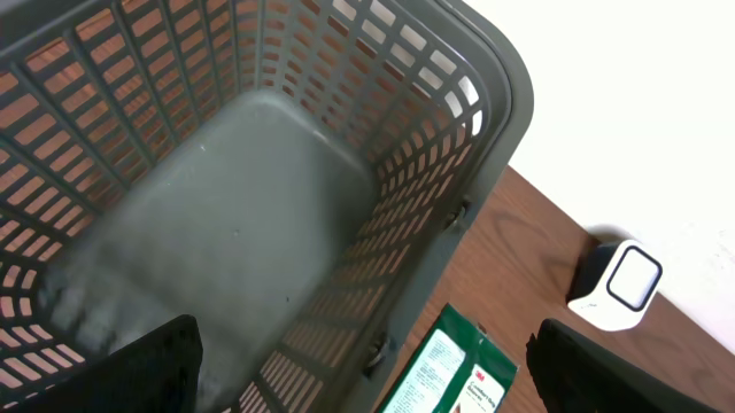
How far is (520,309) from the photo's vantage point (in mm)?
559

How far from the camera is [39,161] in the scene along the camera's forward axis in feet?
0.931

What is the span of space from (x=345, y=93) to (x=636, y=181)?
0.431m

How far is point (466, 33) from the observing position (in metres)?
0.272

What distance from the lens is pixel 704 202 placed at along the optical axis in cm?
49.5

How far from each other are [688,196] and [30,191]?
740 mm

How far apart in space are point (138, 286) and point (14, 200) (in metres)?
0.152

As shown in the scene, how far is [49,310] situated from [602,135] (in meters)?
0.691

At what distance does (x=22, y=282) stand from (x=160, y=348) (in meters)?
0.406

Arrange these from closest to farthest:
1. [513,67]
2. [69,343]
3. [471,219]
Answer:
1. [471,219]
2. [513,67]
3. [69,343]

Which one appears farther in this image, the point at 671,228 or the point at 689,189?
the point at 671,228

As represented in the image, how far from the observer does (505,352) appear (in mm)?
529

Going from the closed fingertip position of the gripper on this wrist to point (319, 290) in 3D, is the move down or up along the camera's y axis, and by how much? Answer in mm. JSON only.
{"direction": "down", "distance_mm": 67}

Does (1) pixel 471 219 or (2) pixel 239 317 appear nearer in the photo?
(1) pixel 471 219

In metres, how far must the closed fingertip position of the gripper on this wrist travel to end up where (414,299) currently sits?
0.113

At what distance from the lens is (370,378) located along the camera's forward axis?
18.8cm

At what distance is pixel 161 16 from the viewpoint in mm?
298

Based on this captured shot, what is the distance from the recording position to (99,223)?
40.6cm

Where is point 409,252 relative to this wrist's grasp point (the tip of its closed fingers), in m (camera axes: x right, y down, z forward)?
(0.025, -0.005, 0.138)

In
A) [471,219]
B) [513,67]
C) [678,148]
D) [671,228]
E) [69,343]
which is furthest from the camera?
[671,228]

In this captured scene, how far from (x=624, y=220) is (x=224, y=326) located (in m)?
0.607

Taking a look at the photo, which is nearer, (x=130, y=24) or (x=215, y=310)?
(x=130, y=24)

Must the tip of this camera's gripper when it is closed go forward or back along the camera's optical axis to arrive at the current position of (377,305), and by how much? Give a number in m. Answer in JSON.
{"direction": "forward", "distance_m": 0.122}

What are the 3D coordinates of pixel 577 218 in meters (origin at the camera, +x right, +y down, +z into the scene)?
(0.359, 0.020, 0.644)

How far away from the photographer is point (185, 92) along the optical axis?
39.4 centimetres

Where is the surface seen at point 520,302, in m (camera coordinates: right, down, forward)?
(0.228, 0.145, 0.563)

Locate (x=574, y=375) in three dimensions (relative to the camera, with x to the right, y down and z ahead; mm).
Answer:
(42, 35, 76)
